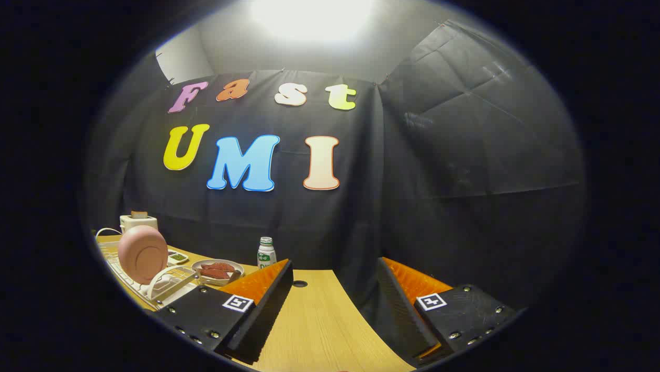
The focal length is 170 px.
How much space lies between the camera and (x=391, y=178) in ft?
2.637

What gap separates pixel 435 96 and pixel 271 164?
769mm

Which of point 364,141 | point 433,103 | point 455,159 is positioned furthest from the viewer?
point 364,141

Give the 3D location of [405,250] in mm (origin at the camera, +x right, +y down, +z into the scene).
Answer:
(313, 308, 621)

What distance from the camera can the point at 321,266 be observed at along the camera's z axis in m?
0.641

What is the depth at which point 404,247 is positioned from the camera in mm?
630

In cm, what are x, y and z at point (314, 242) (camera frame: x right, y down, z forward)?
(-6.5, 26.3, 66.5)

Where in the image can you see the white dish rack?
(154,288)

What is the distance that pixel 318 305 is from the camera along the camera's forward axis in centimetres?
30.5

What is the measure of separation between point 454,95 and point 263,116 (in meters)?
0.879

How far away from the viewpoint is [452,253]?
395 mm

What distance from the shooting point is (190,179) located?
2.062ft

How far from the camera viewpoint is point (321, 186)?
744mm

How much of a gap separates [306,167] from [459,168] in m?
0.608

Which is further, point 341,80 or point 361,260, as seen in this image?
point 341,80

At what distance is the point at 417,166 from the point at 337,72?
105.9 cm

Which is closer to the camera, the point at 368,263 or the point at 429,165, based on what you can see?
the point at 429,165

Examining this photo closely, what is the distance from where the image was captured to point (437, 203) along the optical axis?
1.653ft

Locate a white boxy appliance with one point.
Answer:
(138, 221)
